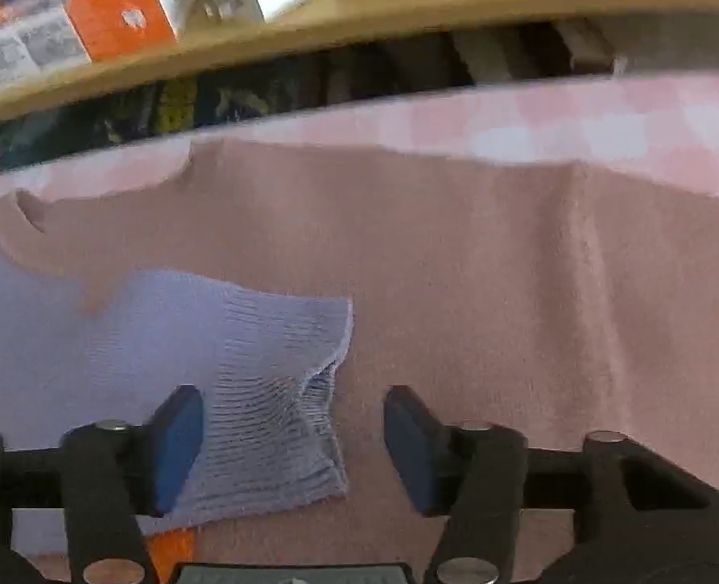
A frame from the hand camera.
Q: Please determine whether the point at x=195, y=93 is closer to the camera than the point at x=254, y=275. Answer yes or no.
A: no
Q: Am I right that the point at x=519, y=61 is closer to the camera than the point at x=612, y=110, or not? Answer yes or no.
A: no
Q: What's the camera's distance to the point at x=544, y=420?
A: ~15.2 centimetres
